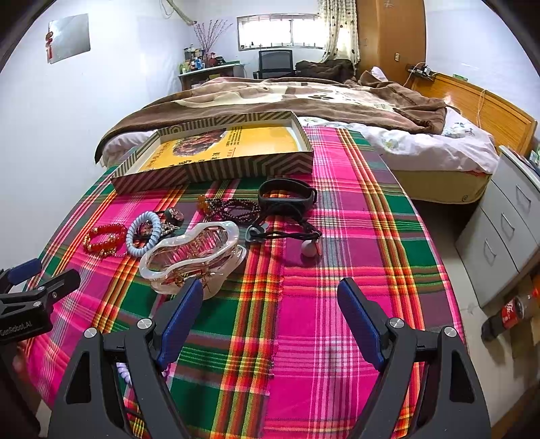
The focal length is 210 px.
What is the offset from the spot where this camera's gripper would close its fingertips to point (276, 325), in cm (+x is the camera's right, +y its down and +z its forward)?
(0.5, 3.6, 1.3)

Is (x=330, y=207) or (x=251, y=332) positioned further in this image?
(x=330, y=207)

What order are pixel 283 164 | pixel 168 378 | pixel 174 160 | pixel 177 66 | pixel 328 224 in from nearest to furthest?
pixel 168 378
pixel 328 224
pixel 283 164
pixel 174 160
pixel 177 66

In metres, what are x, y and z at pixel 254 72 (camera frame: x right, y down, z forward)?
(-0.157, -1.762, 1.902)

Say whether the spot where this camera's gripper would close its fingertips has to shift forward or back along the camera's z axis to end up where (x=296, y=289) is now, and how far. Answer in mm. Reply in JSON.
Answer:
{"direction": "forward", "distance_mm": 33}

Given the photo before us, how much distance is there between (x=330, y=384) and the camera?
10.6 centimetres

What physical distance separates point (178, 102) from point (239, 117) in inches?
24.02

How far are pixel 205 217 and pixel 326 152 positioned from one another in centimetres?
23.3

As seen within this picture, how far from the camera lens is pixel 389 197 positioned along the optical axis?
241 millimetres

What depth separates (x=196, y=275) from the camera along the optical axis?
147 mm

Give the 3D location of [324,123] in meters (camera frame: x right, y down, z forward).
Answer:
(0.177, -0.327, 0.585)

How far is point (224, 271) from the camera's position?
0.161 metres

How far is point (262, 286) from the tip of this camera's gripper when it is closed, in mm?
40

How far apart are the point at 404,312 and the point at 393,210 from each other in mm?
130

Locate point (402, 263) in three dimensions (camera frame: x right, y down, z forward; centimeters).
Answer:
(13.1, 3.5, 16.9)

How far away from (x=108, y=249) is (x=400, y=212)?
36.2 centimetres

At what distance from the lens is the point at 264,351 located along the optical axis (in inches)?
5.02

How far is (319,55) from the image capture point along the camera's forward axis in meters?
1.911

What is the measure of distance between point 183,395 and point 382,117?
3.406 feet

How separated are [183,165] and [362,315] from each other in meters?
0.269

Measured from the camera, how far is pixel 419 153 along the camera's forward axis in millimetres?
544

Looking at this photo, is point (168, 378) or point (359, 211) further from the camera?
point (359, 211)

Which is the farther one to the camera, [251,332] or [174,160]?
[174,160]

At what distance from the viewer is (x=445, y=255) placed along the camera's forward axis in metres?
0.709

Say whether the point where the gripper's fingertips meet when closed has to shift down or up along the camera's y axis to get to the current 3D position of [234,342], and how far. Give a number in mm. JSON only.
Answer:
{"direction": "down", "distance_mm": 48}

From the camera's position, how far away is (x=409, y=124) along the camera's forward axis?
0.677 m

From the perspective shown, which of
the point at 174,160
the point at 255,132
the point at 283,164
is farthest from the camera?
the point at 255,132
